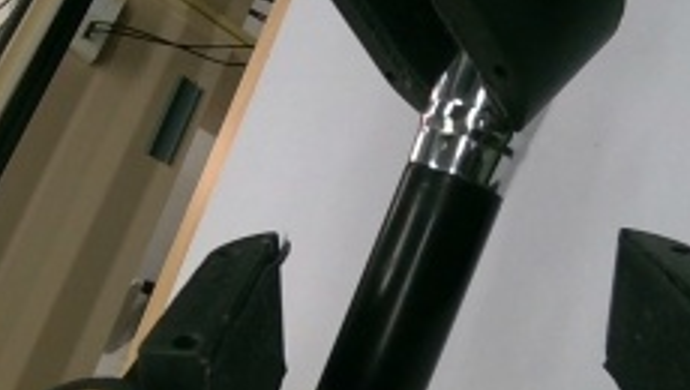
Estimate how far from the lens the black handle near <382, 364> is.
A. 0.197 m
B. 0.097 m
B
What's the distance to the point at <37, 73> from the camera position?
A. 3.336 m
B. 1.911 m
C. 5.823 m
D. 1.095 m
D
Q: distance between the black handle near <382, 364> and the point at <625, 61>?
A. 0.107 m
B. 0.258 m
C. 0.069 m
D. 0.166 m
D
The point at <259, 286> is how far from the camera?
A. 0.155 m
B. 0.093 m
B
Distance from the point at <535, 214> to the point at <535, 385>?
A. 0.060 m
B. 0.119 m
A
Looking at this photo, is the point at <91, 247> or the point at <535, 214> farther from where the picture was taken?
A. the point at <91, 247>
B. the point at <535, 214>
A
